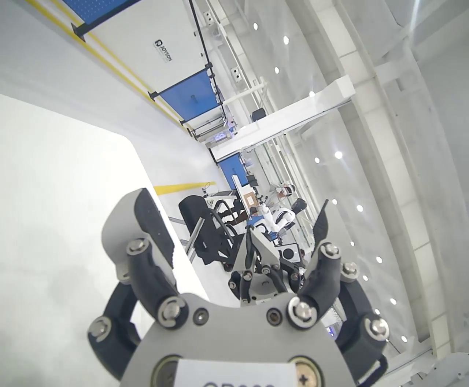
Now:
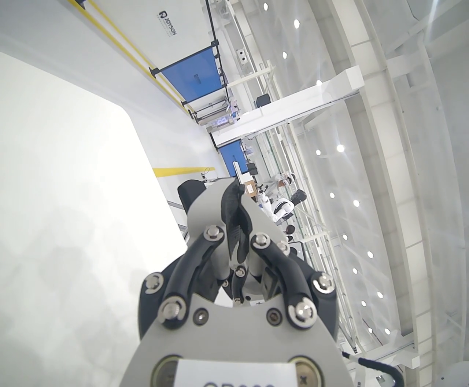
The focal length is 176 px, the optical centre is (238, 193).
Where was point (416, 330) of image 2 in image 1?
[432, 335]
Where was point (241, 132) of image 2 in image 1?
[239, 146]
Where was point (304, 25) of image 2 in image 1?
[293, 41]
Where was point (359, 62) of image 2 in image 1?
[348, 71]
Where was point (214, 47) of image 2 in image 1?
[208, 69]
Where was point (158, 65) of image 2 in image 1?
[157, 88]
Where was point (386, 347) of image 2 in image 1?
[404, 355]
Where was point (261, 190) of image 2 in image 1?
[261, 201]
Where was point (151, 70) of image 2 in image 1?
[150, 94]
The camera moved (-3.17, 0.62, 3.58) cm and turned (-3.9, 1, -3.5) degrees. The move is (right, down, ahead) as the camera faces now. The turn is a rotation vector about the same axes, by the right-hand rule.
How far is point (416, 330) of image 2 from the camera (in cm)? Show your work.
In image 1: (432, 335)
Lens distortion: too large to triangulate
Depth ~ 331.8 cm
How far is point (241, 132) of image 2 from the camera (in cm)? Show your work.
In image 1: (239, 146)
Lens distortion: small
With the camera's turn undone = (239, 146) rotated by (3.9, -1, 3.5) degrees = (239, 133)
Parallax in x = 239 - 241 = -2 px, too small to triangulate
Depth ~ 415.8 cm
